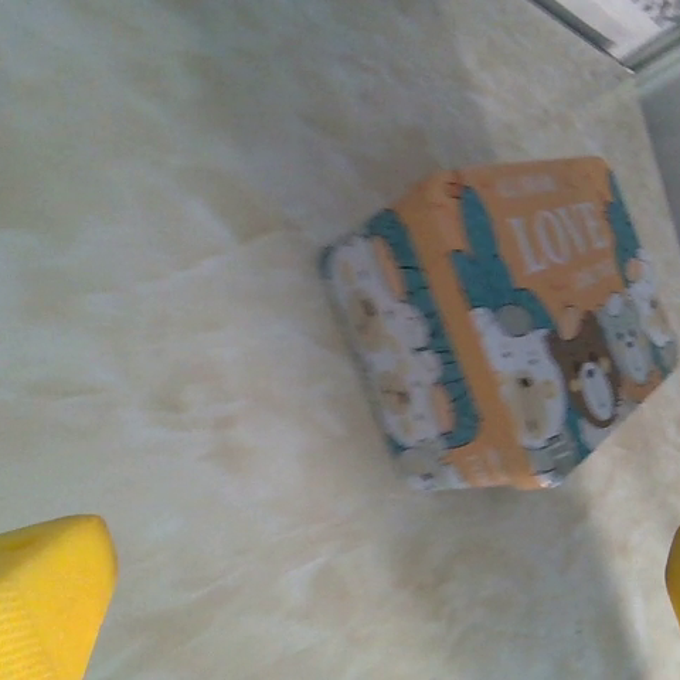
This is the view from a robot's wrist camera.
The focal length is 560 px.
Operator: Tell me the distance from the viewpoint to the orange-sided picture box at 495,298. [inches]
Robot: Approximately 8.4 inches
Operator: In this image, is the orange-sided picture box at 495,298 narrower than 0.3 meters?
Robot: Yes
